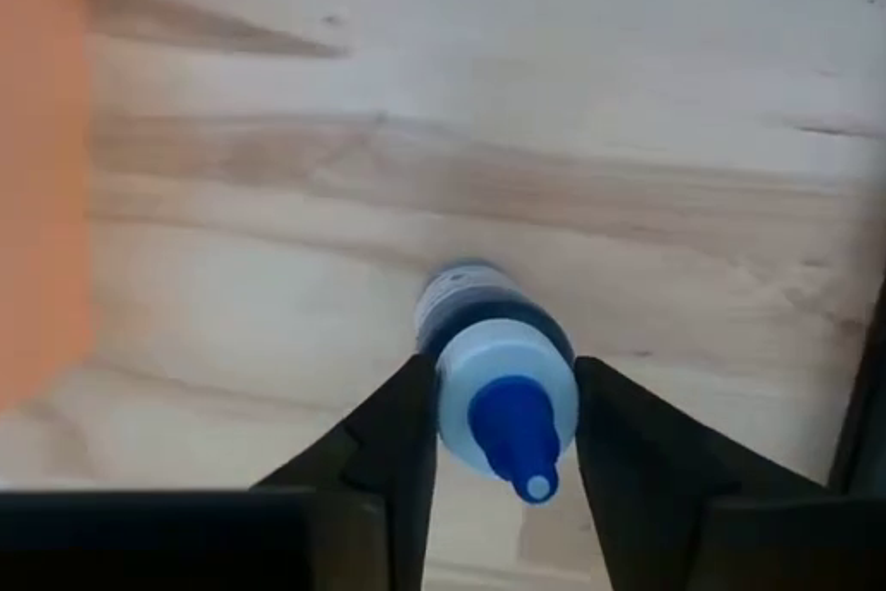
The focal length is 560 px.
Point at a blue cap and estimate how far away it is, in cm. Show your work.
Location: (512, 426)
Endpoints: (488, 459), (552, 422)
Size in pixels = √((552 − 488)² + (459 − 422)²) = 74 px
Physical size ≈ 1.2 cm
Distance = focal length × physical size / size in pixels = 560 × 1.2 / 74 = 9.1 cm
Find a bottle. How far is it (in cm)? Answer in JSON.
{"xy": [497, 342], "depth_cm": 9.9}
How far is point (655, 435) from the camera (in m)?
0.072
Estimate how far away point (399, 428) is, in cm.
7.5
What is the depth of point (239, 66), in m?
0.197
